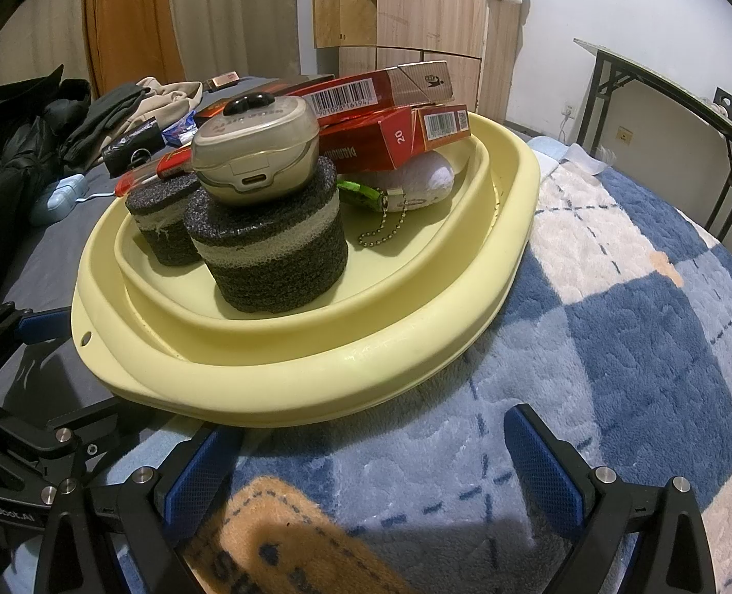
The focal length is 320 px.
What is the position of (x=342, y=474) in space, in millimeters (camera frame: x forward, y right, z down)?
(100, -8, 62)

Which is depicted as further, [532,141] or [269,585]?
[532,141]

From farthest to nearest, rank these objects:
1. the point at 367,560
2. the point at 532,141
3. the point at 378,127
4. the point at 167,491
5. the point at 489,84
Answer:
the point at 489,84, the point at 532,141, the point at 378,127, the point at 367,560, the point at 167,491

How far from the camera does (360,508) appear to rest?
0.092 meters

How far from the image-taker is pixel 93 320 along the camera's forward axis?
9.5cm

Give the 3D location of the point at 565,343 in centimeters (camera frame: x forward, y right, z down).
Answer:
(11.6, 8.4, 1.8)

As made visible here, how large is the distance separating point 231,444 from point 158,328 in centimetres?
6.1

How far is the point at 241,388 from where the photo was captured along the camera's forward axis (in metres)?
0.078

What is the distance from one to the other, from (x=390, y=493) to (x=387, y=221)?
131mm

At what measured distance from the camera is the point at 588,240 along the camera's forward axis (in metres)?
0.155

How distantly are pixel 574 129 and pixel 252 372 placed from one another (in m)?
2.123

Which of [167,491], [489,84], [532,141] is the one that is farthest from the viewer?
[489,84]

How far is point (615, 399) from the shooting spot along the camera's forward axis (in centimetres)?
9.5

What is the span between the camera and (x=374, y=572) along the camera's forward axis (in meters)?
0.077

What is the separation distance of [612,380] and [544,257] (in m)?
0.073

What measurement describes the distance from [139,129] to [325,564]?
43.1 cm

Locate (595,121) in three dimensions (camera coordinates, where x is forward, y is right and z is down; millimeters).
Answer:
(1291, 1305, -1056)

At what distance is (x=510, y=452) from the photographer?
96 mm

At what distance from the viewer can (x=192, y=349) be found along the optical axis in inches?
4.44

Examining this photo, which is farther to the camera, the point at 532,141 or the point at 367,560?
the point at 532,141

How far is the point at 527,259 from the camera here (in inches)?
5.90

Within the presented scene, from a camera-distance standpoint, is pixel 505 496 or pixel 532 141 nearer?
pixel 505 496

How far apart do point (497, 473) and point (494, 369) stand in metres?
0.040
